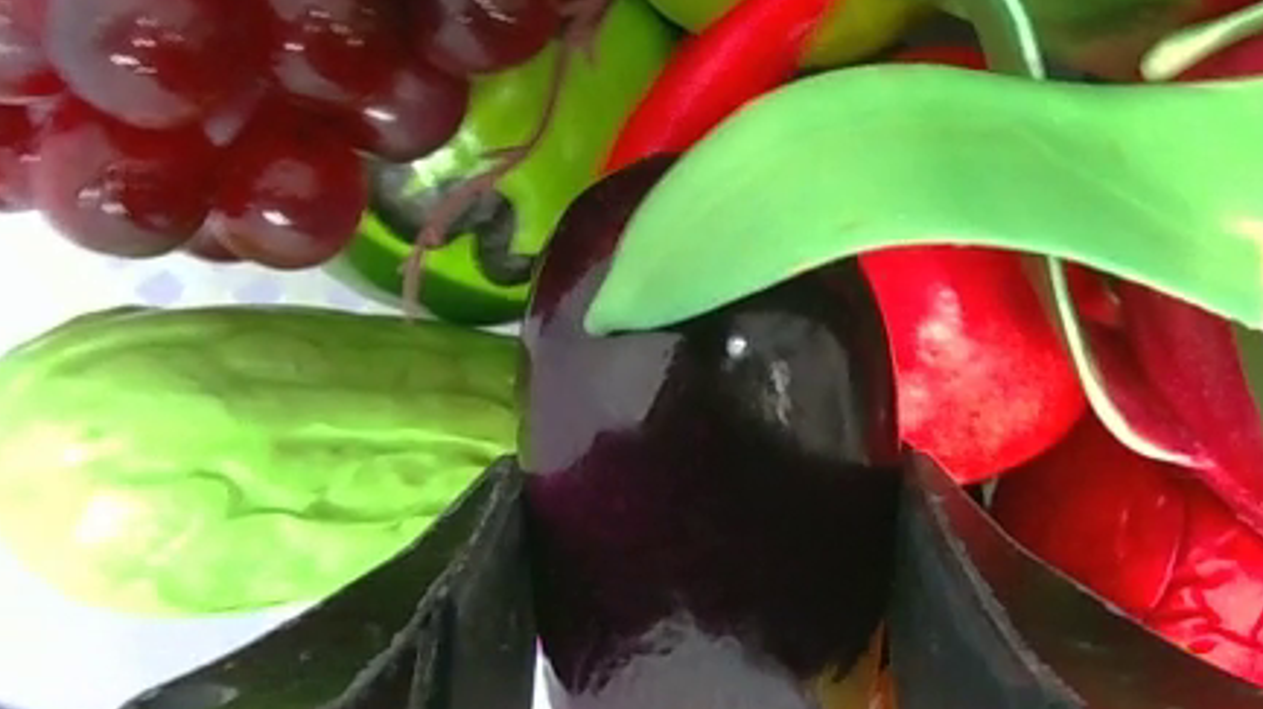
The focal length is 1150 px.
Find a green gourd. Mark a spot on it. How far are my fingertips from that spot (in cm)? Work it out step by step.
Where the fingertips would meet: pixel (721, 474), depth ~ 14.9 cm
Green gourd: pixel (170, 459), depth ~ 15.4 cm
Ahead = object depth - fingertip depth = 15.4 - 14.9 = 0.5 cm
Right of the fingertips ~ -7.5 cm
Down from the fingertips ~ -0.1 cm
Distance = sqrt(ahead**2 + right**2 + down**2) = sqrt(0.5**2 + (-7.5)**2 + (-0.1)**2) = 7.5 cm
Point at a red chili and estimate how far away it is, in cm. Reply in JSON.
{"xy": [748, 51], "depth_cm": 12.3}
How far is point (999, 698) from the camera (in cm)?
8.1
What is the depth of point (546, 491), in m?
0.121
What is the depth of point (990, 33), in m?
0.140
